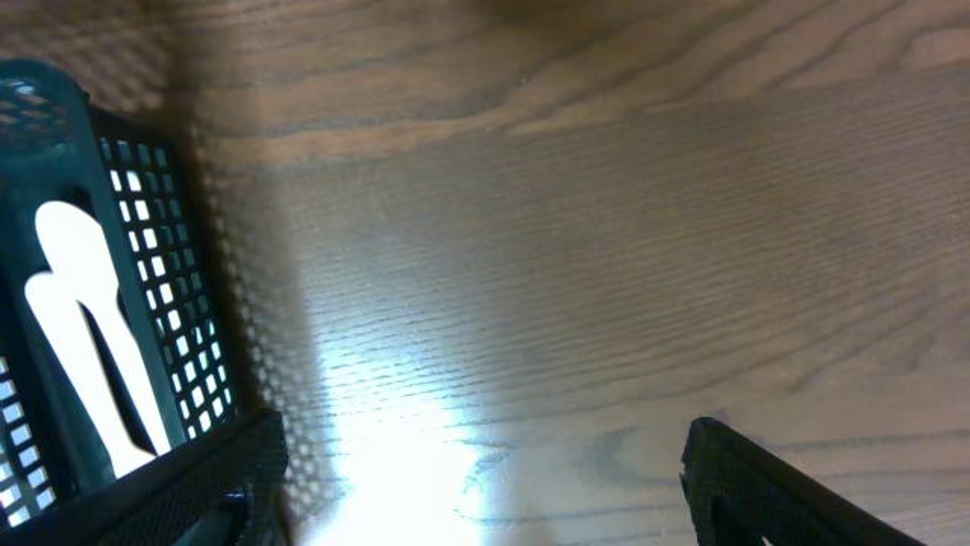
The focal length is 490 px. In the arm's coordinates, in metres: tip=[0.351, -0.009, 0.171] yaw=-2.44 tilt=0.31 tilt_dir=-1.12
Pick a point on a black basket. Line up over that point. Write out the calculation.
Black basket: pixel (82, 158)
Spot straight below the gripper: (455, 292)
Gap right in the picture ≈ -0.136 m
Gap up in the picture ≈ 0.064 m
Picture right, in the arm's axes = (cos(yaw), sin(yaw)) = (cos(-2.44), sin(-2.44)) = (-0.764, -0.645)
Picture up, in the arm's axes = (-sin(yaw), cos(yaw)) = (0.645, -0.764)
Move = gap right · picture right + gap up · picture up = -0.136 · (-0.764, -0.645) + 0.064 · (0.645, -0.764) = (0.145, 0.039) m
New position = tip + move = (0.351, -0.009) + (0.145, 0.039) = (0.496, 0.030) m
Length of the move = √(0.145² + 0.039²) = 0.150 m
Lined up before the move (within 0.02 m)? 0.150 ≥ 0.02, so no
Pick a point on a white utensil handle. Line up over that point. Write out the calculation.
White utensil handle: pixel (55, 308)
Spot straight below the gripper: (455, 292)
Gap right in the picture ≈ -0.205 m
Gap up in the picture ≈ -0.006 m
Picture right, in the arm's axes = (cos(yaw), sin(yaw)) = (cos(-2.44), sin(-2.44)) = (-0.764, -0.645)
Picture up, in the arm's axes = (-sin(yaw), cos(yaw)) = (0.645, -0.764)
Move = gap right · picture right + gap up · picture up = -0.205 · (-0.764, -0.645) + (-0.006) · (0.645, -0.764) = (0.153, 0.137) m
New position = tip + move = (0.351, -0.009) + (0.153, 0.137) = (0.504, 0.128) m
Length of the move = √(0.153² + 0.137²) = 0.205 m
Lined up before the move (within 0.02 m)? 0.205 ≥ 0.02, so no
